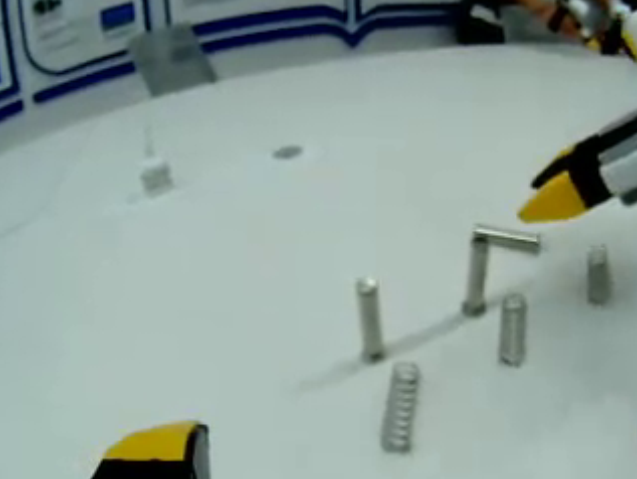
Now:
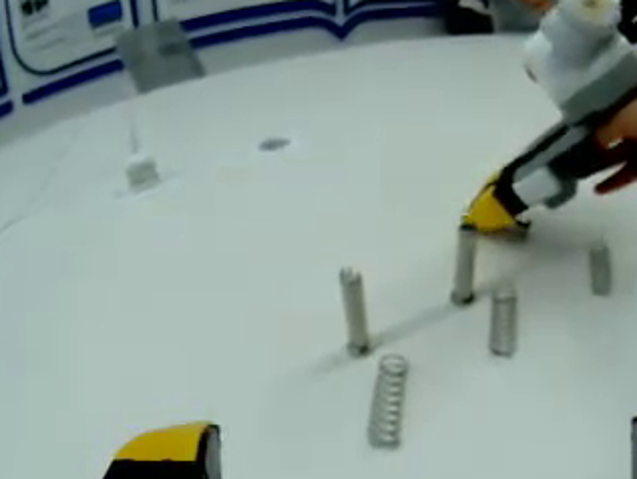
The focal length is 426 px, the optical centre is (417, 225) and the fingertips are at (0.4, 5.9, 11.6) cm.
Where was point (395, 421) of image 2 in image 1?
[407, 427]
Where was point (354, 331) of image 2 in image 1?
[368, 339]
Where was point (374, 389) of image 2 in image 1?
[387, 396]
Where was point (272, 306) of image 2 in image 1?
[286, 314]
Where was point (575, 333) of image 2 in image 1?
[585, 342]
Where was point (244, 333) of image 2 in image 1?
[257, 339]
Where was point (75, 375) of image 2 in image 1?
[85, 377]
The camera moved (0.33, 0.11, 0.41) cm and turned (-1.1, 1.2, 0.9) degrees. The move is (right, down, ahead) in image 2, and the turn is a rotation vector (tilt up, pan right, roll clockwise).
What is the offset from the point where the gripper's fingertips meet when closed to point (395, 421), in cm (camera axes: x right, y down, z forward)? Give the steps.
Match in image 1: (407, 427)
Lens distortion: too large to triangulate
Estimated depth: about 20.5 cm
Right of the camera: about -1.2 cm
Down from the camera: about 10.2 cm
Offset = (right, down, depth) - fingertips = (-1.2, 10.2, 20.5) - (0.4, 5.9, 11.6) = (-1.6, 4.3, 8.9) cm
Would the fingertips close on that exact spot? no
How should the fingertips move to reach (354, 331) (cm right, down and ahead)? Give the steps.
Match in image 1: (368, 339)
Lens distortion: small
With the camera's turn undone = (368, 339) rotated by (1.1, -1.2, -0.9) degrees = (361, 331)
Disparity in x = 361 - 354 = 7 px, too small to triangulate
Estimated depth: about 23.4 cm
Right of the camera: about -3.6 cm
Down from the camera: about 6.0 cm
Offset = (right, down, depth) - fingertips = (-3.6, 6.0, 23.4) - (0.4, 5.9, 11.6) = (-4.0, 0.1, 11.8) cm
Would the fingertips close on that exact spot? no
